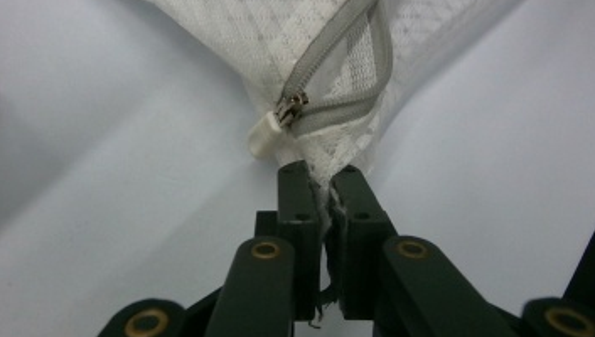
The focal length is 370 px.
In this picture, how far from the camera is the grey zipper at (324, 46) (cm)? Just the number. 11.2
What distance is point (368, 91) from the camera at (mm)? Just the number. 113
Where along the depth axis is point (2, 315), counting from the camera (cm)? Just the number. 11.0
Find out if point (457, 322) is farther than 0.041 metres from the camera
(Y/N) Y
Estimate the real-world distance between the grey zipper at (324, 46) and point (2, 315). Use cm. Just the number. 13.0
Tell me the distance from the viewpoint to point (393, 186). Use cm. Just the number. 13.0
